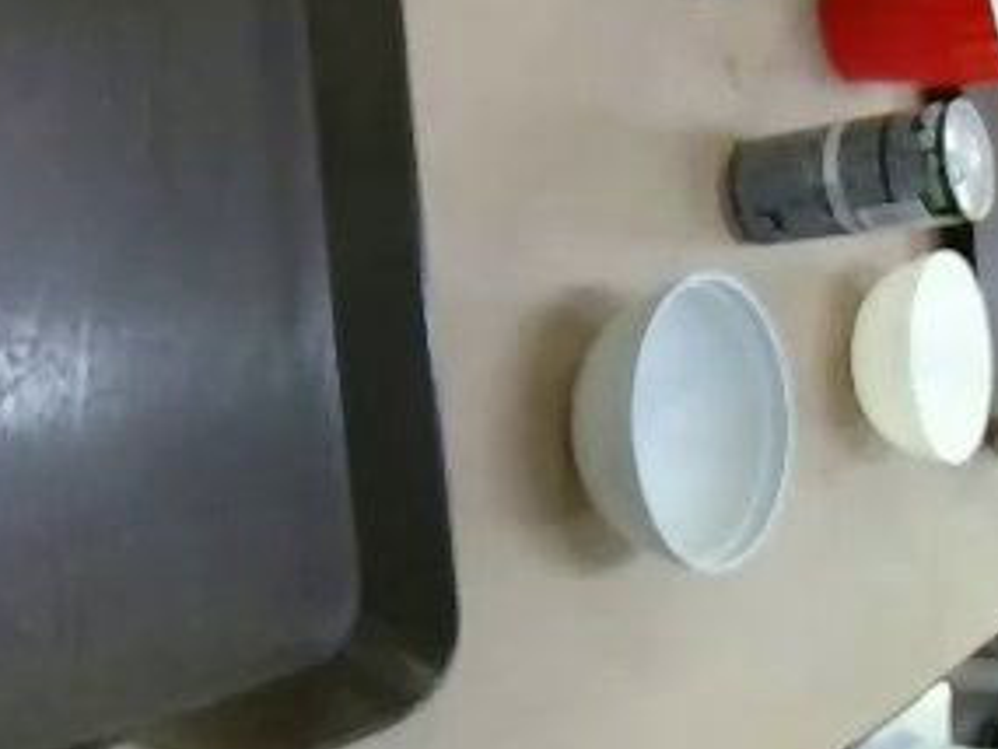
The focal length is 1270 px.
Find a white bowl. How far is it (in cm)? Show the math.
Position in the image: (684, 383)
Edges: (682, 281), (682, 561)
Span in the image = 561 − 281 = 280 px
True span ≈ 10.6 cm
Depth = focal length × true span ÷ span in the image = 1270 × 10.6 ÷ 280 = 48.1 cm
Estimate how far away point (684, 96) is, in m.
0.53
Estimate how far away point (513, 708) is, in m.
0.45
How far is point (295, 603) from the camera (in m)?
0.39
